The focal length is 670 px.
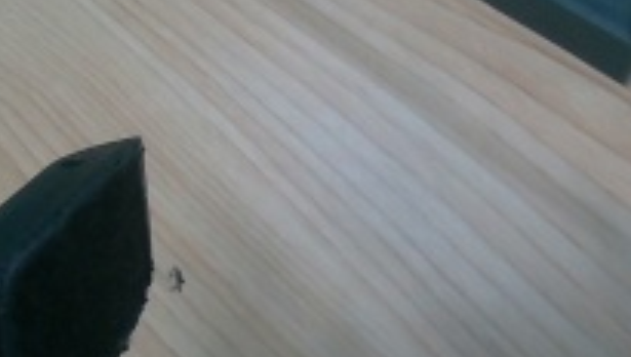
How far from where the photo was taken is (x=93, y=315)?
3.10 inches

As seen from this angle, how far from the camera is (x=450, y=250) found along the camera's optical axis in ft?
0.47

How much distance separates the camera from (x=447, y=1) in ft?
0.61

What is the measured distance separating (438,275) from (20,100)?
11.6 cm

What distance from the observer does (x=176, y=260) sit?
0.15 metres

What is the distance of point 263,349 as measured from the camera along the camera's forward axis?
0.441 feet

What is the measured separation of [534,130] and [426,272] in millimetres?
46

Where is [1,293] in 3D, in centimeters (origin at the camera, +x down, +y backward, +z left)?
(1.0, -6.2, 2.8)

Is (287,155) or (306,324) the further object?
(287,155)

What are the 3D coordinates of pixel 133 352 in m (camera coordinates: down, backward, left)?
(0.034, -0.136, 0.036)

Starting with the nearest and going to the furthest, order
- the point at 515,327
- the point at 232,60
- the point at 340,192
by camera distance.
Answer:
the point at 515,327, the point at 340,192, the point at 232,60

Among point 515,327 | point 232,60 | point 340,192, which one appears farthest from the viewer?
point 232,60

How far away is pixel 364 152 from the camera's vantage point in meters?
0.16

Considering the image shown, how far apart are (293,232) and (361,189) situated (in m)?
0.02

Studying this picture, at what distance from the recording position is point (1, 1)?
19.8 centimetres

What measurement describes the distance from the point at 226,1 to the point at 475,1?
7.1 cm

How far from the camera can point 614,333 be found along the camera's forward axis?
0.426 feet

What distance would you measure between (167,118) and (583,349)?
109 mm

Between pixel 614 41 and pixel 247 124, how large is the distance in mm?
92

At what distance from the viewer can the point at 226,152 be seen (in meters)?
0.16

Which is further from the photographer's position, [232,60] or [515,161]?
[232,60]

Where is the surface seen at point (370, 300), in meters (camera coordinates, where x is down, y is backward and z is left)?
(0.025, -0.138, -0.012)
